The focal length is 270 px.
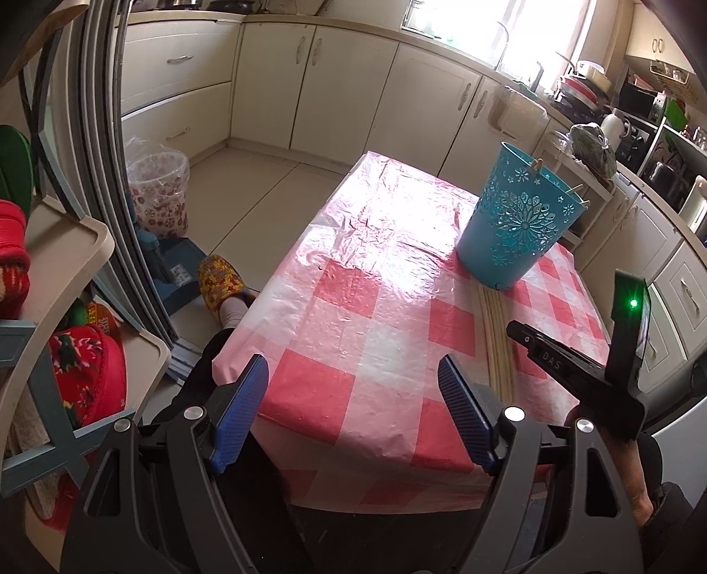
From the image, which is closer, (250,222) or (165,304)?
(165,304)

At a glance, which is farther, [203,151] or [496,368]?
[203,151]

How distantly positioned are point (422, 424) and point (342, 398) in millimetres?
63

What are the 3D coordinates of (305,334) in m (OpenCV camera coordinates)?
(-0.035, 0.036, 0.204)

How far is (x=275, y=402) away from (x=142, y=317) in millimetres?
457

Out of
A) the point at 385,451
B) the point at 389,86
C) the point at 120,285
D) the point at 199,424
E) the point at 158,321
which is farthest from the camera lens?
the point at 389,86

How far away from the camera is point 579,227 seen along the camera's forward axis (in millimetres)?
941

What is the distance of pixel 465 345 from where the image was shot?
245 mm

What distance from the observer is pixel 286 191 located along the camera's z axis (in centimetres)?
112.6

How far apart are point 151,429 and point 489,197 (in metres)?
0.345

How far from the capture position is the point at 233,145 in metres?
1.271

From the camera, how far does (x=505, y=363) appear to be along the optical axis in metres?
0.241

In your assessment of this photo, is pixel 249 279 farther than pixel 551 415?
Yes

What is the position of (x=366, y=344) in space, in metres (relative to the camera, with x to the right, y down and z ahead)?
(0.012, 0.046, 0.215)

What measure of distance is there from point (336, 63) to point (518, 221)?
3.731 feet

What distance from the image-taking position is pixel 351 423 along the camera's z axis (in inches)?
6.56

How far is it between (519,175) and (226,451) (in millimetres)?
310

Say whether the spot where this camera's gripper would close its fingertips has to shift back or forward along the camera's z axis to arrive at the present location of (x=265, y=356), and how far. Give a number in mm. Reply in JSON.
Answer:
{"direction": "forward", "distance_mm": 51}

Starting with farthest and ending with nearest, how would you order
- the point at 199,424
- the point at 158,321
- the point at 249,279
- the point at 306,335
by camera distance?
the point at 249,279 > the point at 158,321 > the point at 306,335 > the point at 199,424

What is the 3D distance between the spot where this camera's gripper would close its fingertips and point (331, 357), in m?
0.071

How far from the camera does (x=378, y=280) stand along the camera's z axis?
269 millimetres

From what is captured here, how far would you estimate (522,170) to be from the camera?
21.7cm

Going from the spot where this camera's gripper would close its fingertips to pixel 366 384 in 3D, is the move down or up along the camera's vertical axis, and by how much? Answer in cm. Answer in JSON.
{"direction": "down", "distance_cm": 3.7}

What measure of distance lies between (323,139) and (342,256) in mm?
1147

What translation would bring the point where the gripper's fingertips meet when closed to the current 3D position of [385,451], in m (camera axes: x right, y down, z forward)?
(0.023, 0.077, 0.029)

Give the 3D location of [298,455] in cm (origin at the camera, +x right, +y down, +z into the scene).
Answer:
(-4.0, 12.5, 17.1)

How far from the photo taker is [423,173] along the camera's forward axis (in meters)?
0.498
